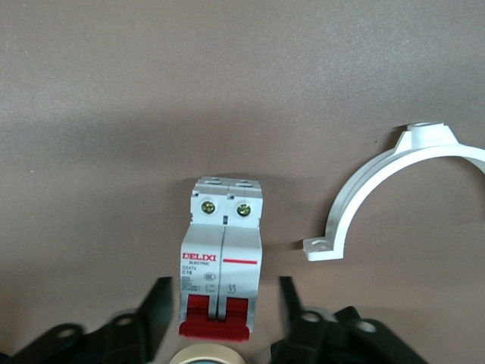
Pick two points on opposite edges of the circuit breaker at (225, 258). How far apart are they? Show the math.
True span ≈ 3.5 cm
Opposite edges: (181, 256), (261, 261)
Span in pixels = √((261 − 181)² + (261 − 256)²) = 80 px
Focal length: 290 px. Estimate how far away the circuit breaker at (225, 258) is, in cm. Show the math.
Depth = focal length × true span ÷ span in pixels = 290 × 3.5 ÷ 80 = 12.7 cm
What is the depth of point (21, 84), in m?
0.168
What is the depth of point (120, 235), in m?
0.194
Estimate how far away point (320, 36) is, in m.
0.160
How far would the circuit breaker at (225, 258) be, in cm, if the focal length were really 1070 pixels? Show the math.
Depth = focal length × true span ÷ span in pixels = 1070 × 3.5 ÷ 80 = 46.8 cm
